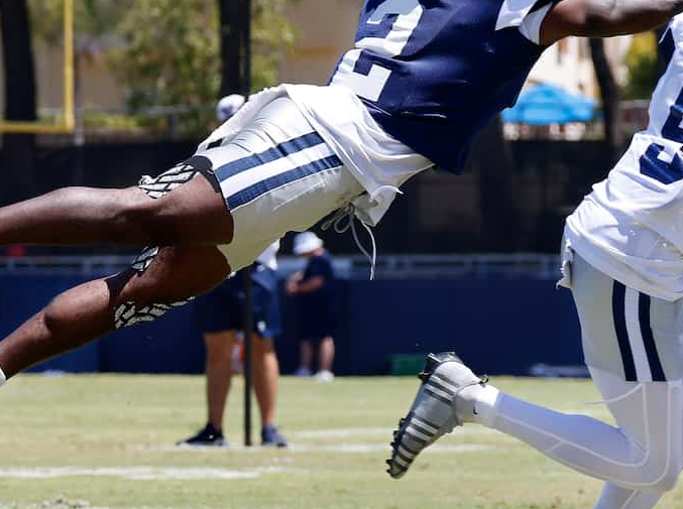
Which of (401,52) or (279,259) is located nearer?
(401,52)

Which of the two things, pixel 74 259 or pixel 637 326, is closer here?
pixel 637 326

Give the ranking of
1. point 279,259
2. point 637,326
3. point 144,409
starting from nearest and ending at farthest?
point 637,326 < point 144,409 < point 279,259

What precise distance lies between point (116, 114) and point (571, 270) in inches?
1029

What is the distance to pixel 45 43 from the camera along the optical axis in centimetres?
4567

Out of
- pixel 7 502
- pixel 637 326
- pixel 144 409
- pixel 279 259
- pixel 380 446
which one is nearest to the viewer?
pixel 637 326

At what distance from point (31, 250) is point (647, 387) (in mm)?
21064

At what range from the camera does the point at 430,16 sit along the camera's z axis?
6570mm

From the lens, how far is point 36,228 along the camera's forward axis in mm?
6621

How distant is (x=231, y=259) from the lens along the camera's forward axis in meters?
6.74

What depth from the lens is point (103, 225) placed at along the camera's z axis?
658 cm

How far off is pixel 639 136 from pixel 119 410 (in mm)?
11764

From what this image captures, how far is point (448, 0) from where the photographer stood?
21.6 ft

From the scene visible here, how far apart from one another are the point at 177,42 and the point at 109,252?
1922cm

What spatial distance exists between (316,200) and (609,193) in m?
0.87

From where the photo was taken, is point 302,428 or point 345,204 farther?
point 302,428

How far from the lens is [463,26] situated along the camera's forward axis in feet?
21.4

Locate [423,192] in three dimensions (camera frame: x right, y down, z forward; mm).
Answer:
(947, -725, 25723)

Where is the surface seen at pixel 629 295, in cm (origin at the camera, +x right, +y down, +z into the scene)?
(83, 12, 641)

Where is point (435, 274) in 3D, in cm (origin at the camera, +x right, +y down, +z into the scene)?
(108, 23, 2555)

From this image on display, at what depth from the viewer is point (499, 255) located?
84.3ft

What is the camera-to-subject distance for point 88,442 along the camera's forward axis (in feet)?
47.4

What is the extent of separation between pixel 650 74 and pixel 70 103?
25.4m
